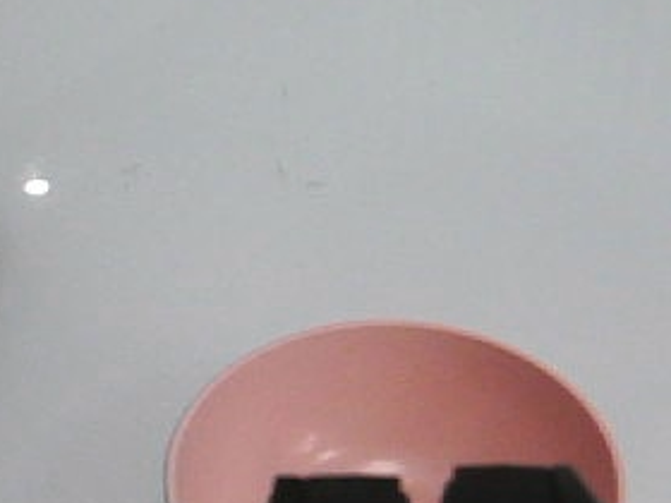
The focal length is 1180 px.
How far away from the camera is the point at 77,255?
539mm

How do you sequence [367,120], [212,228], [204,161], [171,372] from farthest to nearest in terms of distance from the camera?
1. [367,120]
2. [204,161]
3. [212,228]
4. [171,372]

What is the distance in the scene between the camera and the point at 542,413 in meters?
0.402

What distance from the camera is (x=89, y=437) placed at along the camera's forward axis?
44.2 cm

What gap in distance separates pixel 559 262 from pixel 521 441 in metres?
0.153

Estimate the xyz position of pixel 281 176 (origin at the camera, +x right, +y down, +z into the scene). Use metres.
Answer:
(-0.027, -0.038, 0.600)

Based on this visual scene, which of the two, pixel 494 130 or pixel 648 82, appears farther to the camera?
pixel 648 82

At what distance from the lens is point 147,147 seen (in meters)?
0.623

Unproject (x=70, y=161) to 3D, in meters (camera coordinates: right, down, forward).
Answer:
(-0.134, -0.046, 0.607)

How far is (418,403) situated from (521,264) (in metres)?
0.142

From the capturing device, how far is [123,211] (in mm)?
570

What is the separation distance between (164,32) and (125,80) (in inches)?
2.80

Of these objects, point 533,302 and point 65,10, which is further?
point 65,10

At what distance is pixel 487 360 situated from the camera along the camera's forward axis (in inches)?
16.31

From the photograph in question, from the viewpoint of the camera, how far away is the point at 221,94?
0.674 metres

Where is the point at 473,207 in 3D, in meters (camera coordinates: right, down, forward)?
(0.068, -0.022, 0.579)

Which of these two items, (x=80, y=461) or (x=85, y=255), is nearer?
(x=80, y=461)

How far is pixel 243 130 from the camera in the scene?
640 millimetres

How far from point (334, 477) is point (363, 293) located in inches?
16.12

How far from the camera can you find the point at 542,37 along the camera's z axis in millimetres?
749

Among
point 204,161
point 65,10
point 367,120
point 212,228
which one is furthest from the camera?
point 65,10

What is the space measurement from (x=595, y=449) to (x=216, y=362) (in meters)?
0.168

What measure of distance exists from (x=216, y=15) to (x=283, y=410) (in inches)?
16.94
